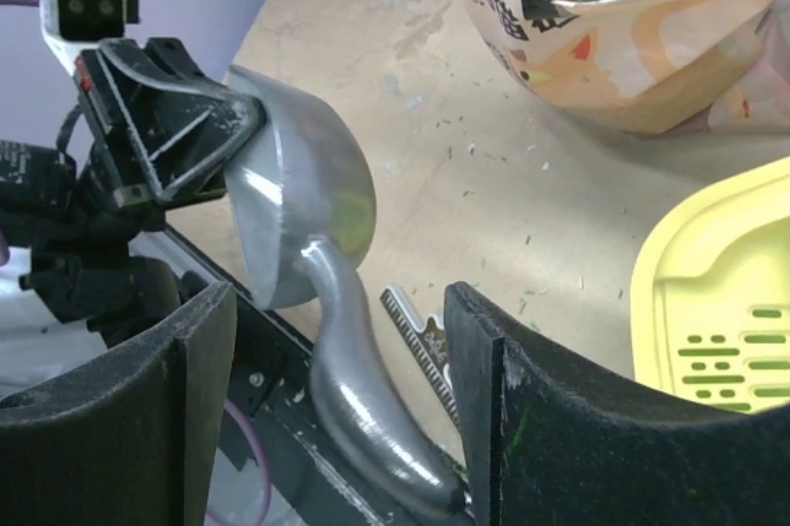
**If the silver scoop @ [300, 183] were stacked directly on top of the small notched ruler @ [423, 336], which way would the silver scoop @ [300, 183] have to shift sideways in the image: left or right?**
Right.

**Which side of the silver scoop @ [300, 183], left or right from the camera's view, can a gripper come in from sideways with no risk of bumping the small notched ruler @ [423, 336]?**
Left.

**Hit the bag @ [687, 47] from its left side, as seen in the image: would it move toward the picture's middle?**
No.

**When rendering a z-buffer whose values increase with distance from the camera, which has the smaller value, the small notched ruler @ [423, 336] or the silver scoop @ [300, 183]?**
The silver scoop.

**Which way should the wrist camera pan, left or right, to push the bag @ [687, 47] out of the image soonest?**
Left.

